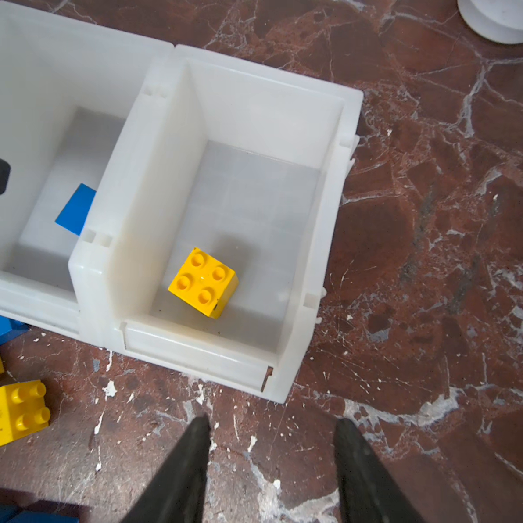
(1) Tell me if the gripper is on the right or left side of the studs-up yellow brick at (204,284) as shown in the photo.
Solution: right
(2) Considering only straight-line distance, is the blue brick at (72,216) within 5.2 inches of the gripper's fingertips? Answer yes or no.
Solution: no
